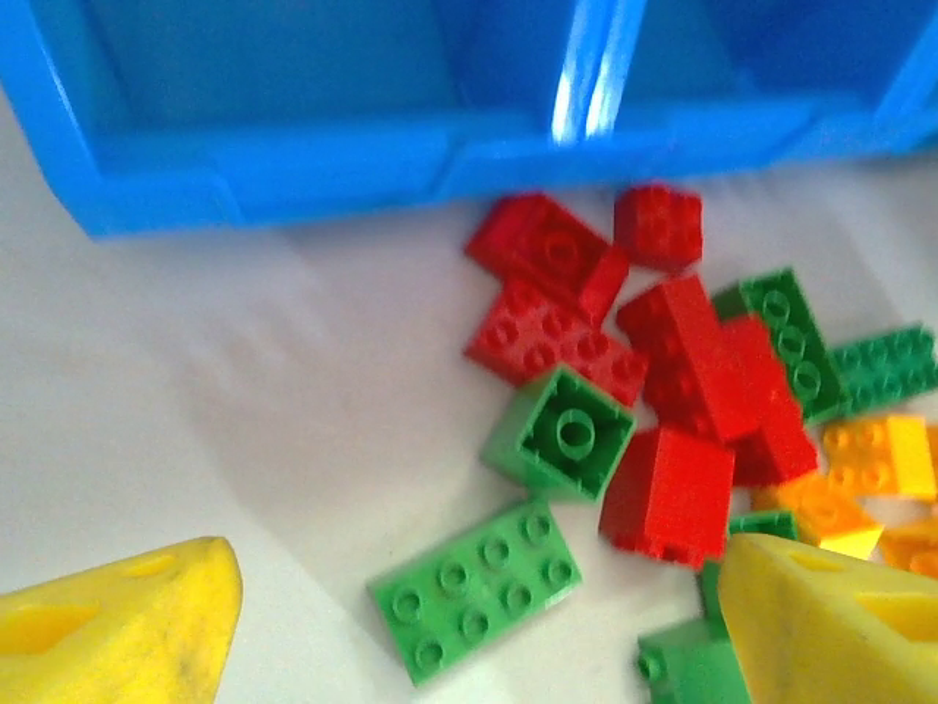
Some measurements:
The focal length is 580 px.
### If this picture were projected onto a translucent screen, which side would the red lego @ x=666, y=505 be on for someone watching from behind it: right or left?
Left

### If something is placed just left of the red lego @ x=666, y=505 in the picture, is it on the side of the red lego @ x=666, y=505 that faces the green lego @ x=487, y=580?
Yes

### If the image is split into two equal columns numbered 0 and 1 from the left, which holds the green brick @ x=773, y=297, column 0 or column 1?
Column 1

### From the camera's view, which way should the green lego @ x=487, y=580 not be slid if it is meant to get closer to the green brick @ x=773, y=297 sideways: right or left?
Left

